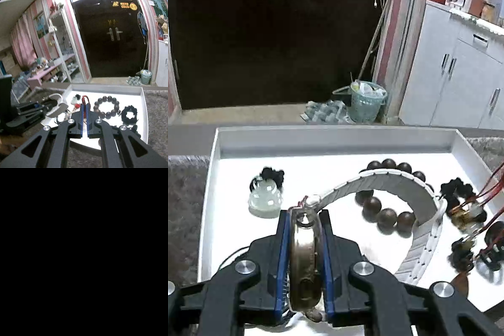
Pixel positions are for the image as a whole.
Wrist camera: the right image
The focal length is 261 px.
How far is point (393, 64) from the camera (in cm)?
163.3
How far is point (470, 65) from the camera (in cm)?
102.7
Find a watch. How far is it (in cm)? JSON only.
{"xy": [304, 266], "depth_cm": 9.1}
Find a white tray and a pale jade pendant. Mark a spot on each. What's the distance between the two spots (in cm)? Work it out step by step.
White tray: pixel (328, 149), depth ≈ 31.5 cm
Pale jade pendant: pixel (265, 200), depth ≈ 24.1 cm
Offset across the image ≈ 8.3 cm
Depth offset = 31.5 - 24.1 = 7.4 cm
Distance = sqrt(offset across the image^2 + depth offset^2) = sqrt(8.3^2 + 7.4^2) = 11.1 cm
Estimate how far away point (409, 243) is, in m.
0.23
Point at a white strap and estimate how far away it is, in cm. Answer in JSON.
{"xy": [391, 183], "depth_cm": 12.5}
